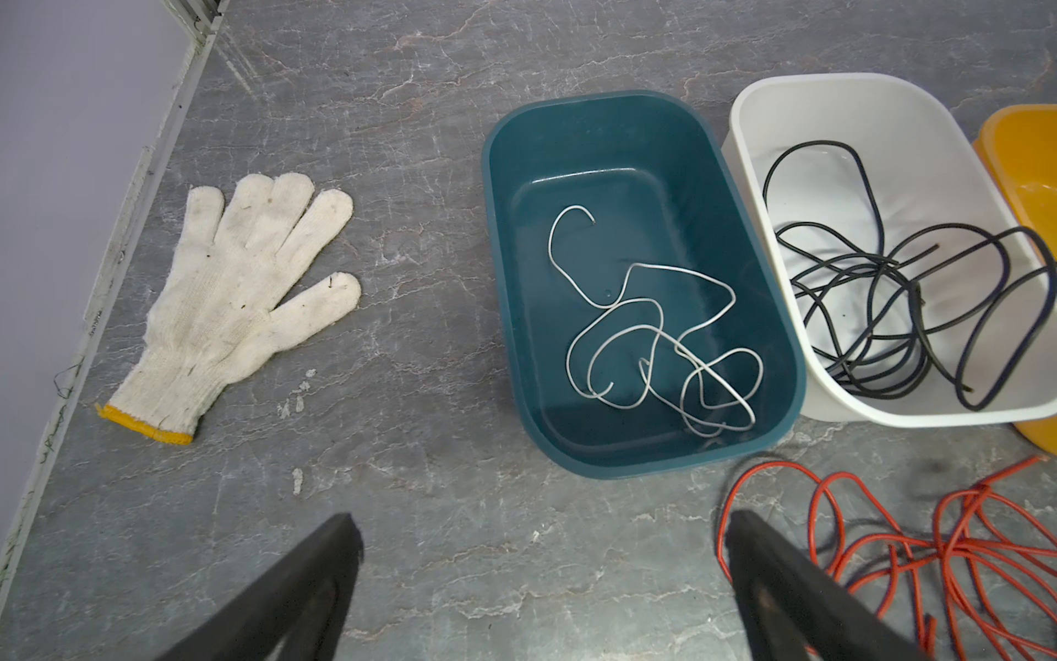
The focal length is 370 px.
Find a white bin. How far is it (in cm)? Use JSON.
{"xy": [930, 182], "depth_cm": 28.0}
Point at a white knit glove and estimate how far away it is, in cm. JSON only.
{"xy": [218, 326], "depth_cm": 27.3}
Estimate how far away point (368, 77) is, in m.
0.37
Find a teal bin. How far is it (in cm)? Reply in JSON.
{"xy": [622, 152], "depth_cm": 31.2}
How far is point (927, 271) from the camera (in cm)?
26.1
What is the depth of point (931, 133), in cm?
27.7
